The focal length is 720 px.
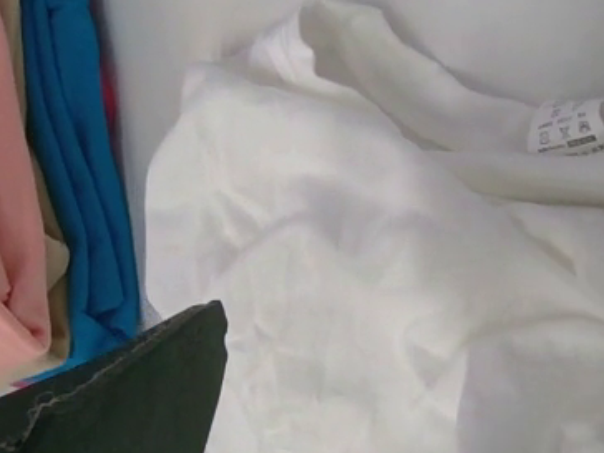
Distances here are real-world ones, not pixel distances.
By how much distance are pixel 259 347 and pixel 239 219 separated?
43 mm

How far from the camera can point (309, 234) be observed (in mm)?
224

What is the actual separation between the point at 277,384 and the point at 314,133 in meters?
0.083

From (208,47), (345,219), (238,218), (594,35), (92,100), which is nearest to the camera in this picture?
(594,35)

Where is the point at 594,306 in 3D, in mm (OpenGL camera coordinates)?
(75, -20, -174)

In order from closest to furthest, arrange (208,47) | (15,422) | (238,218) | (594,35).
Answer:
(15,422) → (594,35) → (238,218) → (208,47)

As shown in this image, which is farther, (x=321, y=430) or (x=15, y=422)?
(x=321, y=430)

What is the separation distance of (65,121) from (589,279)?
0.244 m

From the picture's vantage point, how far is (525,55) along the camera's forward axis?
0.655 feet

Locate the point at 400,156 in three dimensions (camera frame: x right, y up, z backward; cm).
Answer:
(2.8, 2.0, -20.3)

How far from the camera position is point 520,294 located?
0.186m

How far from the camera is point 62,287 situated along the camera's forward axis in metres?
0.333

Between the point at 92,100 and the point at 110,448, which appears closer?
the point at 110,448

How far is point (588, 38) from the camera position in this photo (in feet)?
0.610

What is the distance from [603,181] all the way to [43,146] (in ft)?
0.794

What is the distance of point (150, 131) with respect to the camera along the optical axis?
33.5 centimetres

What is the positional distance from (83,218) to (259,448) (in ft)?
0.453

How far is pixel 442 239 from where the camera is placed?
0.194 m

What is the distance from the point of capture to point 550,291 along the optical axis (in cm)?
18.2

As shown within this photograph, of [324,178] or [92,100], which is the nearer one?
[324,178]

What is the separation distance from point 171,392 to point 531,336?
0.101 metres

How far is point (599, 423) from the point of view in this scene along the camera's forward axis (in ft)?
0.564

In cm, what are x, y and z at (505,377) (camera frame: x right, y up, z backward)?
(5.5, -4.1, -18.7)
